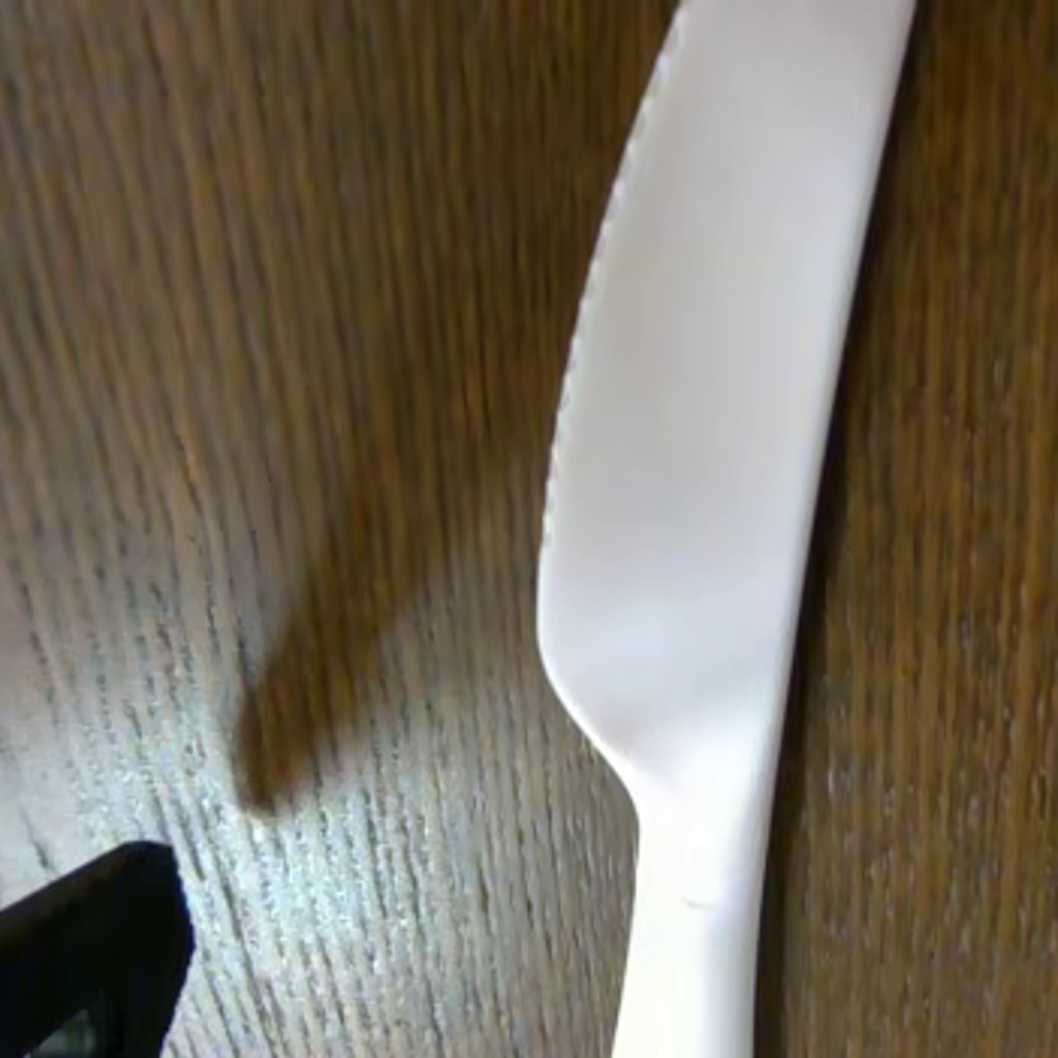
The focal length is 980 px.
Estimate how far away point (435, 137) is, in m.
0.074
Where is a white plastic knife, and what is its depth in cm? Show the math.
Pixel: (709, 327)
Endpoints: (550, 510), (807, 549)
Span in the image = sqrt((807 - 550)^2 + (549 - 510)^2) = 260 px
Real span ≈ 2.2 cm
Depth = focal length * real span / span in the image = 980 * 2.2 / 260 = 8.3 cm
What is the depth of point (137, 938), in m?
0.086
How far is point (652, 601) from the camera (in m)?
0.086
